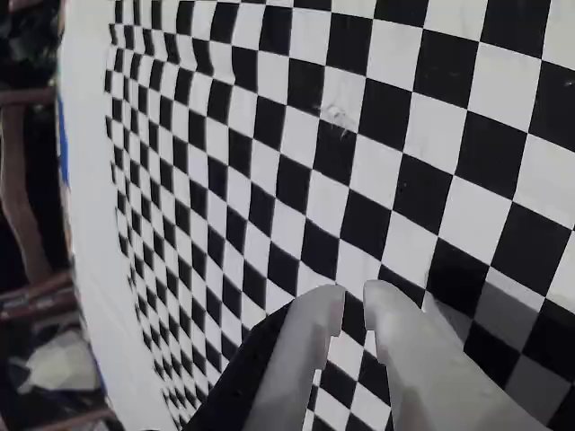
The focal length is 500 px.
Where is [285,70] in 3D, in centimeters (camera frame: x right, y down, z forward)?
(-1.5, -5.6, 18.9)

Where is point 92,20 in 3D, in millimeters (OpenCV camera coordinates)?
(-218, -181, 383)

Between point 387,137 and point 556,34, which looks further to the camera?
point 387,137

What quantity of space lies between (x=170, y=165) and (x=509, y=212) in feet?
0.719

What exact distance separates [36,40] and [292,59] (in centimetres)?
96.9

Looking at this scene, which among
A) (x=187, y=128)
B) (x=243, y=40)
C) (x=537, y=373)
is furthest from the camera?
(x=187, y=128)

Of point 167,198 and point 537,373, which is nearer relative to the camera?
point 537,373

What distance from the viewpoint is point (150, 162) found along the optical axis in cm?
31.5

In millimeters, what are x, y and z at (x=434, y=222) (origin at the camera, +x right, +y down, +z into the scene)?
(35, 3, 150)

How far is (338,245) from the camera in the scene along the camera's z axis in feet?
0.612

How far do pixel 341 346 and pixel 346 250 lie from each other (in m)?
0.044

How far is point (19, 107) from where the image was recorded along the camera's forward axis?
0.726 metres

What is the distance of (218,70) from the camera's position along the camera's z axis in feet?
0.742

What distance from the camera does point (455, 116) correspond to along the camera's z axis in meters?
0.136

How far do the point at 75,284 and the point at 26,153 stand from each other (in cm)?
30.5

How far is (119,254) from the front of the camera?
42.7 cm

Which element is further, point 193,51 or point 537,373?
point 193,51

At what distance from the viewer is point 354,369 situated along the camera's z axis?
19.7 cm

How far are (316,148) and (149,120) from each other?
167mm

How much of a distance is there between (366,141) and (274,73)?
0.056 metres

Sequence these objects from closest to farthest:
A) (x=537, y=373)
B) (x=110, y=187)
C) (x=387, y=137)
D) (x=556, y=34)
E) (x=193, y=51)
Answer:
(x=556, y=34) < (x=537, y=373) < (x=387, y=137) < (x=193, y=51) < (x=110, y=187)

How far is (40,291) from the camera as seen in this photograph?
73.4 centimetres

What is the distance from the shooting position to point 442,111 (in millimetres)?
139
